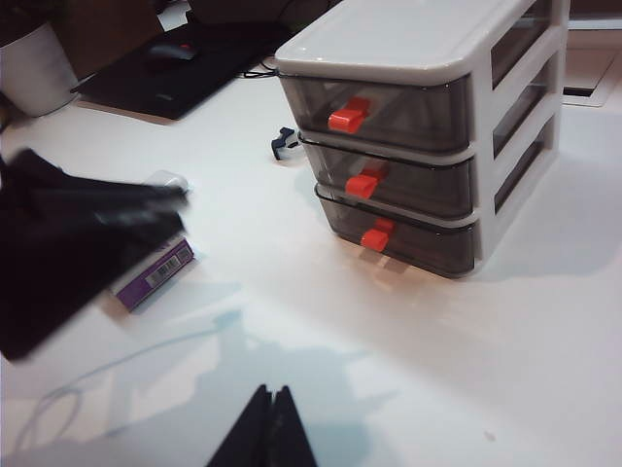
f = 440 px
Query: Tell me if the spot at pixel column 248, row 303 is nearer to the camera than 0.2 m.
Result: no
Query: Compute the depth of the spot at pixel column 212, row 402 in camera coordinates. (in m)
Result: around 0.30 m
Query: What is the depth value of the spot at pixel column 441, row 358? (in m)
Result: around 0.28 m
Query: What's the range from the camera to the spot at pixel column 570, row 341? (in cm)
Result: around 26 cm
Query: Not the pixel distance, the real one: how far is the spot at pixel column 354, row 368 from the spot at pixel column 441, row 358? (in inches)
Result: around 2 in
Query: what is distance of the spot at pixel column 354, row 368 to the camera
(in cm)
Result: around 29 cm
